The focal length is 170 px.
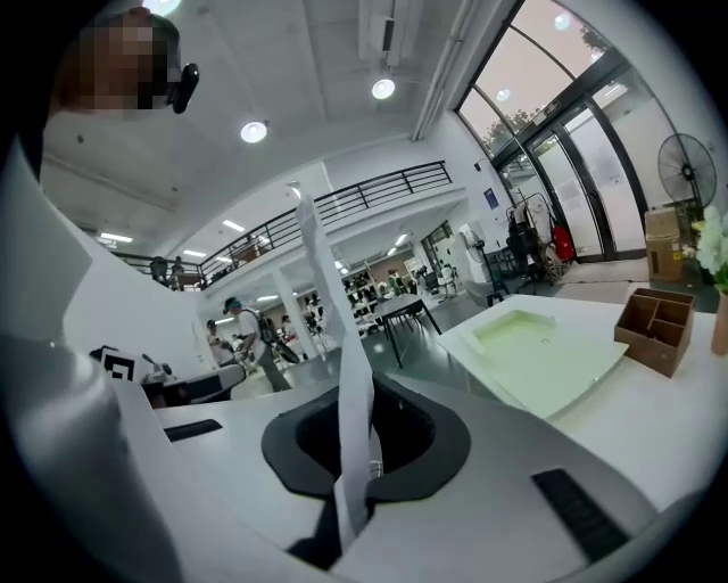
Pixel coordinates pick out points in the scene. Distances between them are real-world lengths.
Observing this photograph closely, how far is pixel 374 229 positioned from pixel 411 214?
963 millimetres

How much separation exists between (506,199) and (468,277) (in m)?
2.339

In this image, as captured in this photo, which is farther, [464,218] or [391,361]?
[464,218]

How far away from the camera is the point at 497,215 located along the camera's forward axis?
3.233 meters

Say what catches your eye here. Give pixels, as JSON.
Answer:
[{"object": "sheet", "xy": [342, 343]}]

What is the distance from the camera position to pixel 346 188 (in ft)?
12.748

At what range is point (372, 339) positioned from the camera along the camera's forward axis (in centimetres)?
361.5

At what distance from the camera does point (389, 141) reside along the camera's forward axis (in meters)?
4.020

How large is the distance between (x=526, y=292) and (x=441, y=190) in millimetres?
3069

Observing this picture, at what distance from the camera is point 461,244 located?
14.429 feet

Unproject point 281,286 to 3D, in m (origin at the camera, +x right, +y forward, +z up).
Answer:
(-2.173, 3.831, 0.082)

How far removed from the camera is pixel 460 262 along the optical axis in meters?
4.760

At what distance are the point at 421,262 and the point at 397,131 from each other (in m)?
4.619

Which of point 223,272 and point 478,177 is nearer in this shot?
point 478,177

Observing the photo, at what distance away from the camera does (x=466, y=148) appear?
10.061ft

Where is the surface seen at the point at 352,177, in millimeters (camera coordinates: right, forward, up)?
(-539, 4067, 2990)

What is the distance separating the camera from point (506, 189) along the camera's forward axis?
2.908 m
